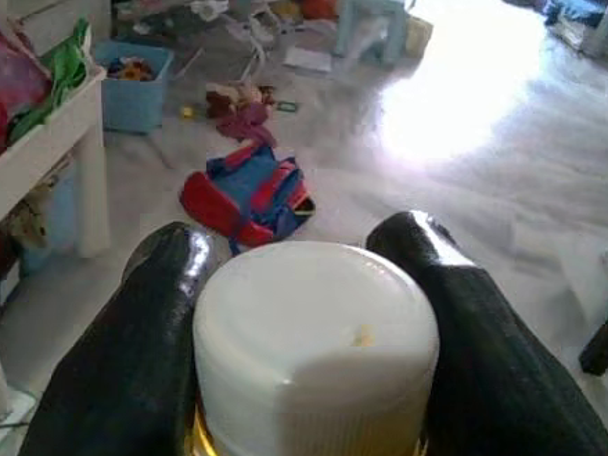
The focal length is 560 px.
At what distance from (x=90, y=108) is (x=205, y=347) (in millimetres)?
932

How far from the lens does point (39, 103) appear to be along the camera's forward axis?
769mm

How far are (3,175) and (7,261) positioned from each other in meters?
0.286

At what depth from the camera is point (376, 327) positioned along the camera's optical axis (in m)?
0.063

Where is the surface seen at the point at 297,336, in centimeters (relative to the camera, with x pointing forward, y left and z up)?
(6.1, 0.1, -1.2)

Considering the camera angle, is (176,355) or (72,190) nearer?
(176,355)

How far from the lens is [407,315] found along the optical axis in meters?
0.065

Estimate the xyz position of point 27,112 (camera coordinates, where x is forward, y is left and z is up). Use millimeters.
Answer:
(748, 385, 159)

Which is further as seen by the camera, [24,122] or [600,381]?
[600,381]

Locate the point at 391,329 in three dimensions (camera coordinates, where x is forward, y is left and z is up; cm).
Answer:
(6.3, -0.9, -1.1)

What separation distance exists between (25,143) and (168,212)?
0.556m

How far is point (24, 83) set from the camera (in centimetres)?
73.9

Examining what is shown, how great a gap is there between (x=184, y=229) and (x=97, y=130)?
3.087 ft

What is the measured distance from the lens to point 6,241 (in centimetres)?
89.6

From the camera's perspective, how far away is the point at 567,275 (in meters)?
1.332

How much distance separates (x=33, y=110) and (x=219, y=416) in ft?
2.658

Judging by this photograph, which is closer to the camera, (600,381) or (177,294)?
(177,294)

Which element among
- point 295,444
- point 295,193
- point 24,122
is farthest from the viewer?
point 295,193

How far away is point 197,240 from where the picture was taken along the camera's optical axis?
87 mm

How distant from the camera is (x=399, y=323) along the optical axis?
0.064 meters

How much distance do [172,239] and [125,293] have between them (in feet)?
0.051

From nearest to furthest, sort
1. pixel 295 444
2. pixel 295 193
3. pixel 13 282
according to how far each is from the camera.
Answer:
1. pixel 295 444
2. pixel 13 282
3. pixel 295 193

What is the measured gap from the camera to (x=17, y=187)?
0.728 meters
